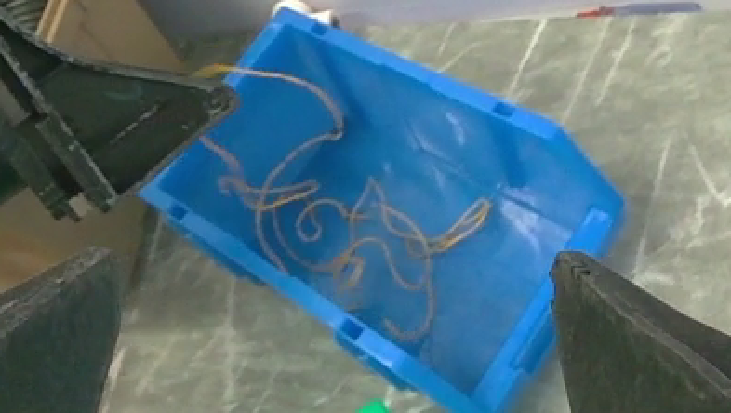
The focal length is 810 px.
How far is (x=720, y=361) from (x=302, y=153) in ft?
1.634

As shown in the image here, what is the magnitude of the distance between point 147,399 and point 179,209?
0.155 m

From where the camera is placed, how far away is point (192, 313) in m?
0.572

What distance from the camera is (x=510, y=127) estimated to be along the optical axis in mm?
433

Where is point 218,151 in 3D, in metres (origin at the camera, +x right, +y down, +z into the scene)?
(-0.094, -0.035, 0.514)

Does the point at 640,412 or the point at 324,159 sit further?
the point at 324,159

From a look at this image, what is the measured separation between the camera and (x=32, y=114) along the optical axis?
13.01 inches

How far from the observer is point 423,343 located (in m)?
0.505

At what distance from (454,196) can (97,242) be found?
0.799 feet

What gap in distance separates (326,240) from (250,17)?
0.226 m

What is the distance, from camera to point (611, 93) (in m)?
0.544

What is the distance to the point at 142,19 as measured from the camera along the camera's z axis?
589mm

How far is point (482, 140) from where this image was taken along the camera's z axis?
472 mm

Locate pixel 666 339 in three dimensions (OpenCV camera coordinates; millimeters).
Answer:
(36, 16, 98)

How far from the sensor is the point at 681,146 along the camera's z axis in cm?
51.3

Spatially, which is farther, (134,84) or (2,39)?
(134,84)

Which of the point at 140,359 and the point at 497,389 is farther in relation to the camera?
the point at 140,359

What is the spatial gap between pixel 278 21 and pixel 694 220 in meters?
0.287

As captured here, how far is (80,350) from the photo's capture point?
0.423 ft

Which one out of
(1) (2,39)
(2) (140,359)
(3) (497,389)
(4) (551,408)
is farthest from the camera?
(2) (140,359)

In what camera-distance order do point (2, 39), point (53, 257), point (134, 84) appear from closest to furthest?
point (2, 39) < point (134, 84) < point (53, 257)

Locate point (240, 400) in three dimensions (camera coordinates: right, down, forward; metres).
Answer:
(-0.081, 0.126, 0.532)

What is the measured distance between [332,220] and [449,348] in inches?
4.91
